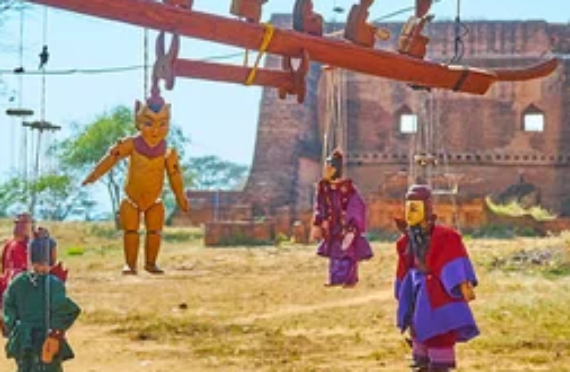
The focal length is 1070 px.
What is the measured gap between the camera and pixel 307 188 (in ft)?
108

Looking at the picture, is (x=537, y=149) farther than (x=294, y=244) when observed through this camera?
Yes

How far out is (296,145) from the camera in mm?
32993

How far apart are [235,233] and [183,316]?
8.78m

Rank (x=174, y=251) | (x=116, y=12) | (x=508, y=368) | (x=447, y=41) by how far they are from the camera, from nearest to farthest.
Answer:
(x=116, y=12) → (x=508, y=368) → (x=174, y=251) → (x=447, y=41)

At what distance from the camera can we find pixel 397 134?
111 feet

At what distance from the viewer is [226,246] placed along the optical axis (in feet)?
79.5

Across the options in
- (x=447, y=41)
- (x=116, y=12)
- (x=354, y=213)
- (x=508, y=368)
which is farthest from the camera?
(x=447, y=41)

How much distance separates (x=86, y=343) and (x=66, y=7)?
977 centimetres

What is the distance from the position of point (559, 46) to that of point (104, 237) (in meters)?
15.4

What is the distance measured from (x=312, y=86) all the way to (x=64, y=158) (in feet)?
28.1

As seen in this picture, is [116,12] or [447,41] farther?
[447,41]

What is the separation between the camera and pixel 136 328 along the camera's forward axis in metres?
15.3

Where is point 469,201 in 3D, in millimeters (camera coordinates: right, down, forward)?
(4854, 412, 27749)

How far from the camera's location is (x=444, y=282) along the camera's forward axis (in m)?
6.28

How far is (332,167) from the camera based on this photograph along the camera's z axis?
22.6 feet

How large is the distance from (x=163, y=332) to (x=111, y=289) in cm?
505

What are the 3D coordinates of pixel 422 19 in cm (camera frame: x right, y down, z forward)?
(70, -85, 542)

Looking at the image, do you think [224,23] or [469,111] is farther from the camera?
[469,111]

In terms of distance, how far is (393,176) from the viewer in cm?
2773

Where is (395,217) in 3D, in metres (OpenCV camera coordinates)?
(0.66, 0.19, 6.32)

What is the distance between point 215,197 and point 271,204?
2.92 metres

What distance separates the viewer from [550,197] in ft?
109
